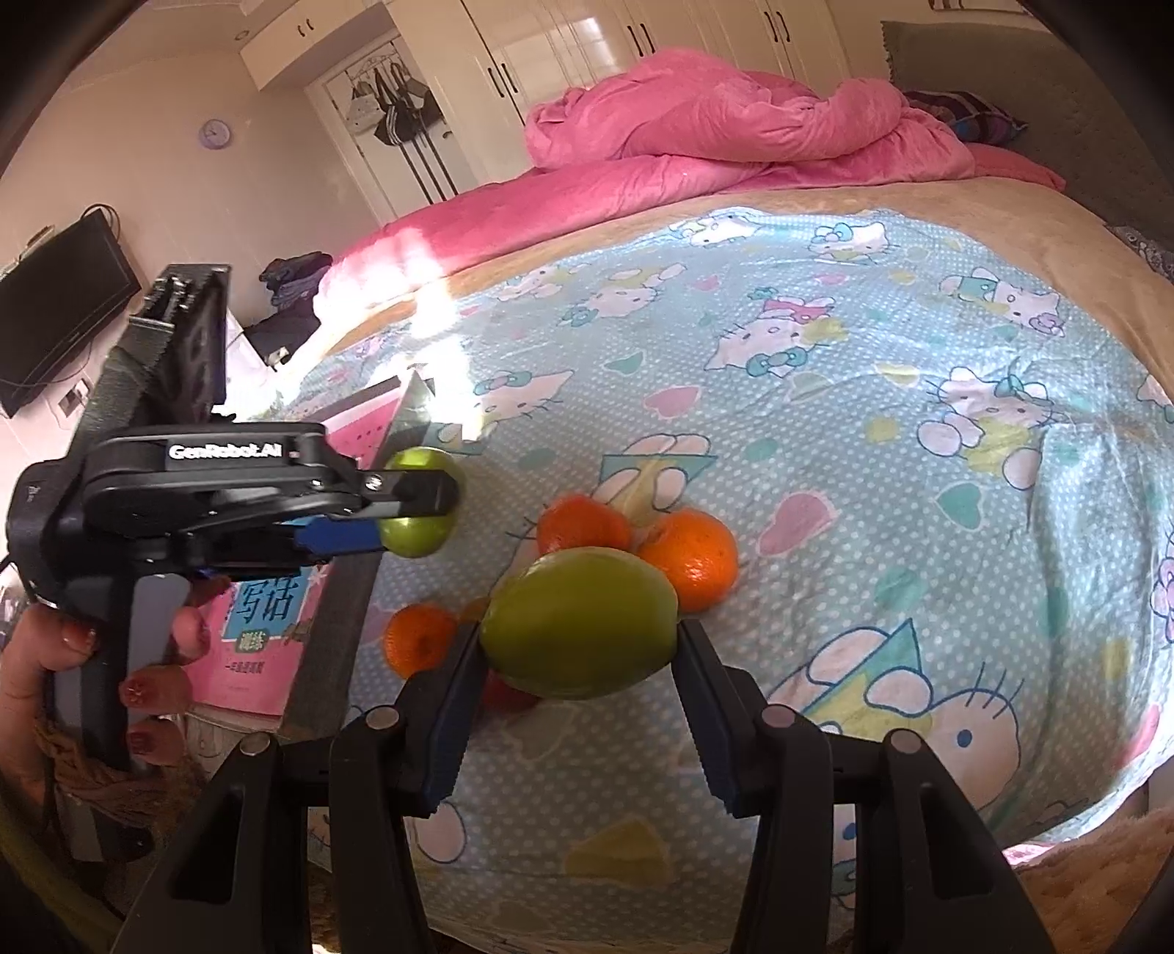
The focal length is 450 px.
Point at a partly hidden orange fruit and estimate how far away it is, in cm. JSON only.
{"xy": [690, 548], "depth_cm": 16.3}
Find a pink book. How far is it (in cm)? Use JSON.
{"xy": [258, 624], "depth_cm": 25.4}
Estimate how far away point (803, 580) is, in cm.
15.7
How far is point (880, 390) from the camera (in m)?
0.203
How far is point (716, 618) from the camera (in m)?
0.165
